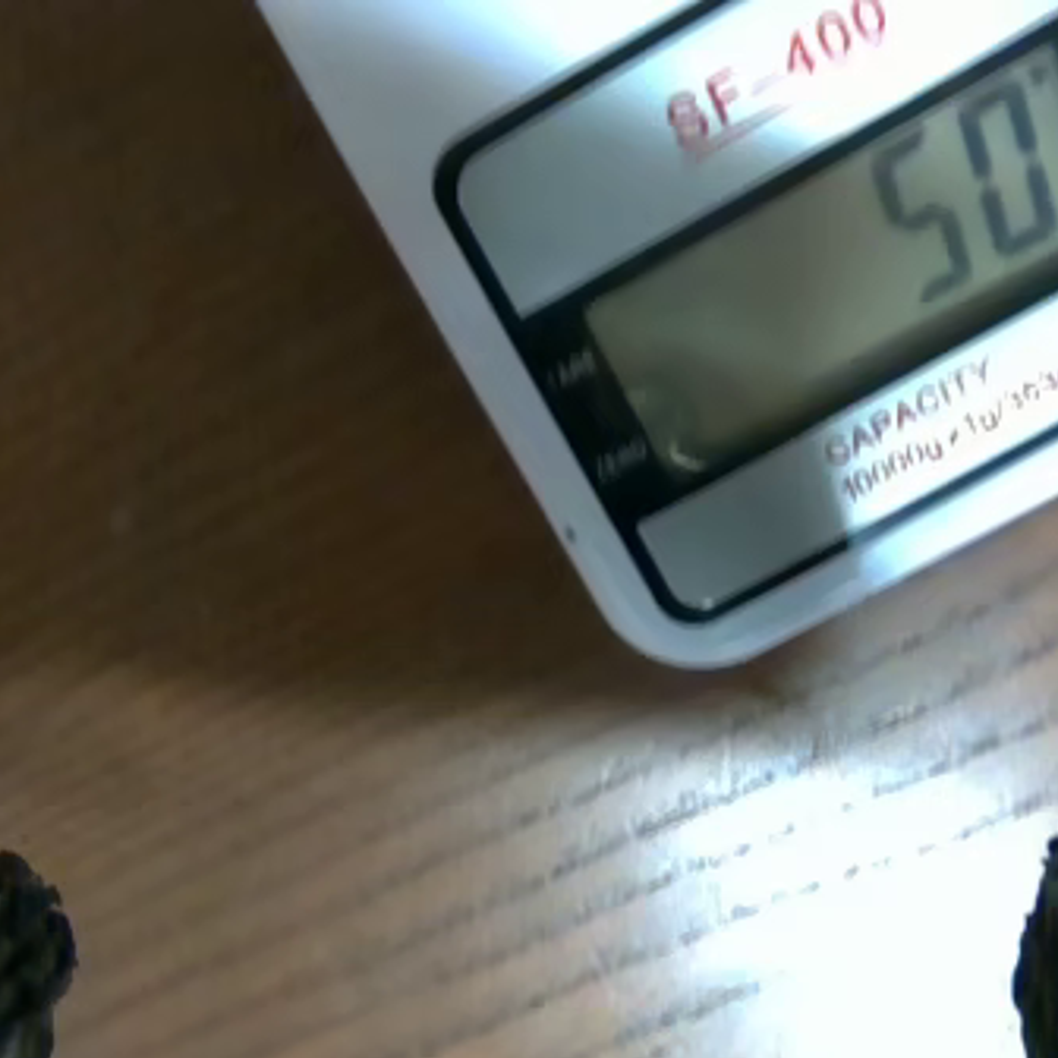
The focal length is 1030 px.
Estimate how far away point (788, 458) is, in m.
0.108
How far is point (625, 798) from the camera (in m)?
0.135
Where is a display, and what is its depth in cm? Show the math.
Location: (870, 266)
Endpoints: (813, 177), (917, 357)
Apparent size = sqrt((917 - 813)^2 + (357 - 177)^2) = 208 px
True size: about 2.1 cm
Depth = focal length * true size / apparent size = 1030 * 2.1 / 208 = 10.4 cm
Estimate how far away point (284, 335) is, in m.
0.123
